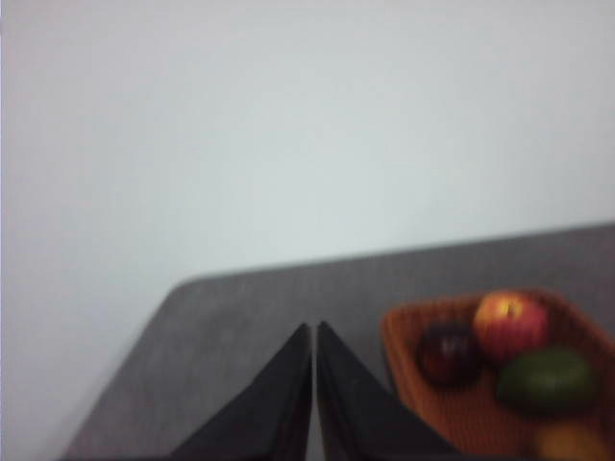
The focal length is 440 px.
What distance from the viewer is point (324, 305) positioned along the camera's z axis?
2.110ft

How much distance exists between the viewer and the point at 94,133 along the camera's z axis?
0.683 meters

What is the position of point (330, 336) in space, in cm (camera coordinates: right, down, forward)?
(0.4, 2.7, 11.2)

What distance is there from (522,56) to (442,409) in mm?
555

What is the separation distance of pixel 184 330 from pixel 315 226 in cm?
27.4

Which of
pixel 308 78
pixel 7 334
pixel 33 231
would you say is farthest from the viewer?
pixel 7 334

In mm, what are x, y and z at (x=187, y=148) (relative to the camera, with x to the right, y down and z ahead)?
(-203, -133, 699)

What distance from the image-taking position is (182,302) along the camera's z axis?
2.370 feet

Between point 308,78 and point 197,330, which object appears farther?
point 308,78

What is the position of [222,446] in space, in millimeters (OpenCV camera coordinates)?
(-15, 34, 69)

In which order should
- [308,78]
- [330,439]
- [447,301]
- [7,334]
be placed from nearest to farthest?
[330,439], [447,301], [308,78], [7,334]

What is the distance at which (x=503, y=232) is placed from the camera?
2.558 feet

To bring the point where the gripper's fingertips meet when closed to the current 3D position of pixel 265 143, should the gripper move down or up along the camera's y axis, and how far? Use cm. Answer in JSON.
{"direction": "up", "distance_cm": 17.1}

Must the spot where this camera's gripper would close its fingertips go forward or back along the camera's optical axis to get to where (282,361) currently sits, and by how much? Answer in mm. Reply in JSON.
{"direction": "back", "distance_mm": 25}

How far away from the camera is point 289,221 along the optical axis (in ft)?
2.468

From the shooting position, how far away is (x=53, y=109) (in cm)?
66.6

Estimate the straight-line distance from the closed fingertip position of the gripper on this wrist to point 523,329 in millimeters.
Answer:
347

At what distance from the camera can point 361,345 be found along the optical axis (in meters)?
0.538

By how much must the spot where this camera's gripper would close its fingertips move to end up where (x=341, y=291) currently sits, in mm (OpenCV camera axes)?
(41, 64, 553)

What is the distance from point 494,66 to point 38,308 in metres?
0.871

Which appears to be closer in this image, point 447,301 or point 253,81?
point 447,301

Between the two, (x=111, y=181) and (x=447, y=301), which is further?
(x=111, y=181)

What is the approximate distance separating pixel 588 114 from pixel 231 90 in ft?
1.899

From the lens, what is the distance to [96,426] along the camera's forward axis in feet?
1.537

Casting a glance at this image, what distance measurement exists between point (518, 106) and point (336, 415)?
736 millimetres

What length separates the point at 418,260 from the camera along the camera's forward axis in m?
0.739

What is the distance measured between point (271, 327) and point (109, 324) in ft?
1.210
